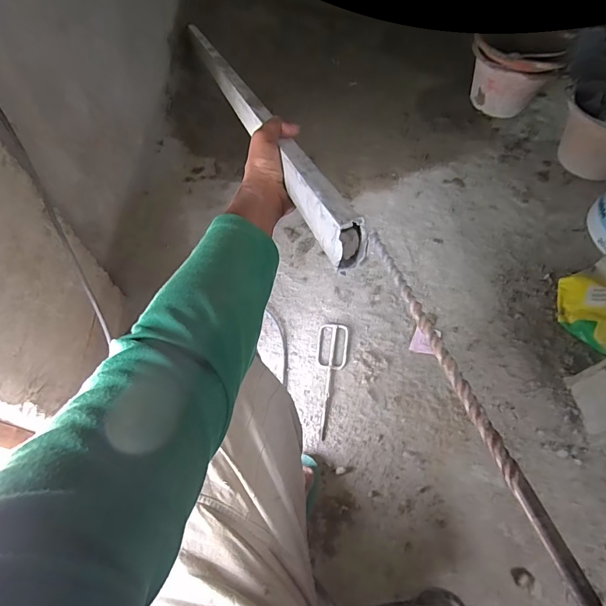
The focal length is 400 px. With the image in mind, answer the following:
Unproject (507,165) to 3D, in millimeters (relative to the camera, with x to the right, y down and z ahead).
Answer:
(560, -375, 1081)

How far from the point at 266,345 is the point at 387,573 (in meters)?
0.455

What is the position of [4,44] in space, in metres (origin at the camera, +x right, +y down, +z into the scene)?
(-0.448, -0.387, 0.593)

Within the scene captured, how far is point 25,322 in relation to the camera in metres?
0.561

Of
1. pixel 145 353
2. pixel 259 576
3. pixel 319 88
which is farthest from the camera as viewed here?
pixel 319 88

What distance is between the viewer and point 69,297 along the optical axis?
0.675 metres

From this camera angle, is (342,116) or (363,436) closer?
(363,436)

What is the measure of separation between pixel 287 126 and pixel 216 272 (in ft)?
0.829

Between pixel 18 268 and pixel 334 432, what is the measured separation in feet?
1.903

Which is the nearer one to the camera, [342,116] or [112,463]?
[112,463]

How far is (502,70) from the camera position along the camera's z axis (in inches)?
41.46

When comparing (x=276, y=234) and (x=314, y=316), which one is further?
(x=276, y=234)

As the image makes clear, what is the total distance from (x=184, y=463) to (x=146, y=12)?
1345 millimetres

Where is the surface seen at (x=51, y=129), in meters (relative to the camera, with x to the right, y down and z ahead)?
(-0.431, -0.298, 0.677)

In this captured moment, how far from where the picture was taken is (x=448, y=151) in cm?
111.8

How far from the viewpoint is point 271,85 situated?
50.25 inches

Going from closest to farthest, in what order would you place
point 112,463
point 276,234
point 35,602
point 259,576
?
point 35,602 → point 112,463 → point 259,576 → point 276,234

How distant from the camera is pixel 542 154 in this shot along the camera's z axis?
3.648 ft

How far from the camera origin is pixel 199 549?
1.123 ft

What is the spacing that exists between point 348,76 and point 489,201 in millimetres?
661

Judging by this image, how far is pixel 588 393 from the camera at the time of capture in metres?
0.723

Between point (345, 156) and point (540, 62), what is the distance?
0.541 m

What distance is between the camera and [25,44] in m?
0.633
